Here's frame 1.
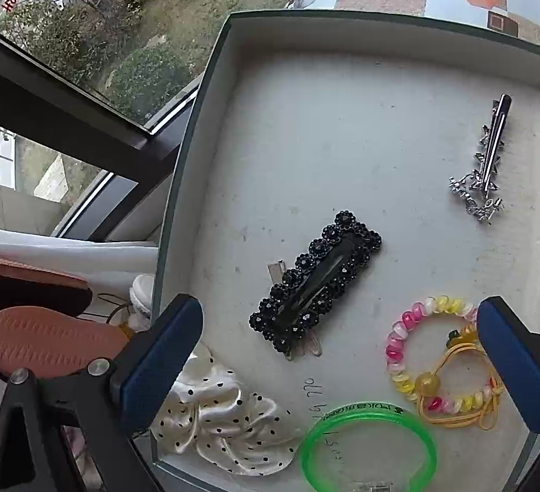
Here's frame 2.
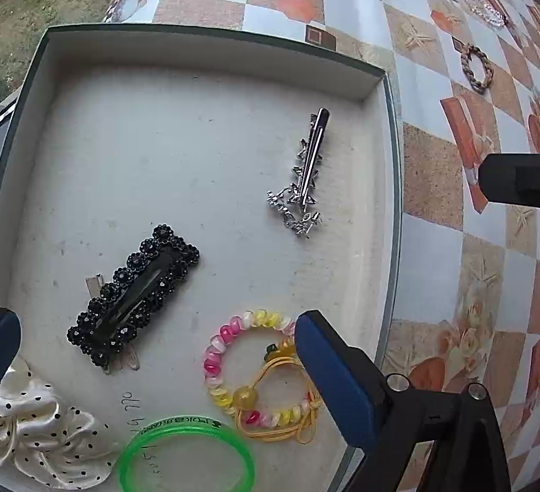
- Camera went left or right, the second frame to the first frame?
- left
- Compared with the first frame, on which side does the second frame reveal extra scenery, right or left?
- right
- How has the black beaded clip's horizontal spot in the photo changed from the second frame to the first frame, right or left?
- right
